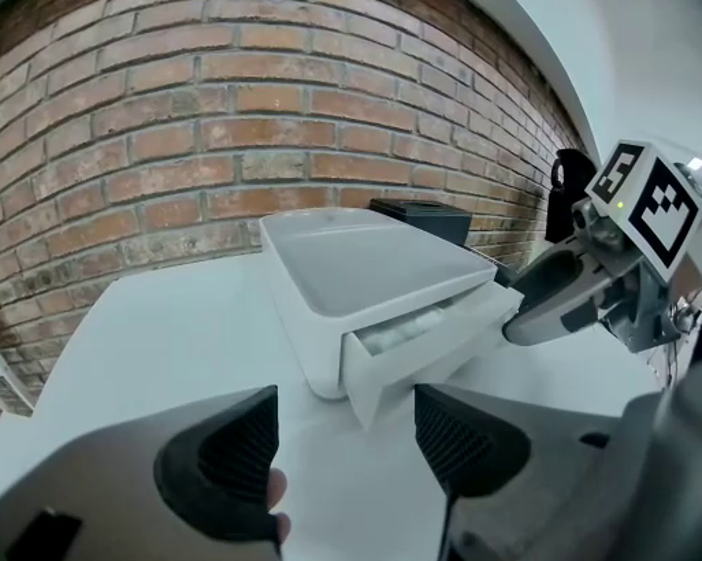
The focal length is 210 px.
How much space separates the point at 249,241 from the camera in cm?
35.5

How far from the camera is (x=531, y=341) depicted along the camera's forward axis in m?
0.136

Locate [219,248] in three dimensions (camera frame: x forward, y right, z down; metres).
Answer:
(0.334, -0.237, -0.059)

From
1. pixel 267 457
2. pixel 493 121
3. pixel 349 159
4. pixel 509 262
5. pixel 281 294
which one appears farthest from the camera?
pixel 509 262

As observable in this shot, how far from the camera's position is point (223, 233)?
32.6 cm

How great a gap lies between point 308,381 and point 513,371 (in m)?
0.203

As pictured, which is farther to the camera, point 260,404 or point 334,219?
point 334,219

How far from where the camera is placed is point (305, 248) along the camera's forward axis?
0.623ft

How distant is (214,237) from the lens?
1.054ft

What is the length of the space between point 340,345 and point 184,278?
0.313m

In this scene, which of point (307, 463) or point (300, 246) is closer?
point (307, 463)

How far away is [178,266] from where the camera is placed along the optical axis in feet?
1.018

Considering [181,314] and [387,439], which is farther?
[181,314]

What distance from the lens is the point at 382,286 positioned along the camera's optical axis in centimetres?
13.9

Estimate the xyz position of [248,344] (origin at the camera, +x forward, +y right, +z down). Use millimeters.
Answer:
(186, -101, 63)

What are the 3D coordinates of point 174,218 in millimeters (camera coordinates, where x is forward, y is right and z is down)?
(275, -294, -106)

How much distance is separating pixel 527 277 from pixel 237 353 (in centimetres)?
30.4

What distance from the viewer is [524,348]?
0.643 feet

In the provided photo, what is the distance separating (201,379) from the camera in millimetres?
144

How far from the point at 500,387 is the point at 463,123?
587mm

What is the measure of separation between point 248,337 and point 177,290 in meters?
0.164

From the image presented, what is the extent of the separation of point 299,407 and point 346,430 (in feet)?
0.131

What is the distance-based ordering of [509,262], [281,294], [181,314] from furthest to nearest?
[509,262]
[181,314]
[281,294]
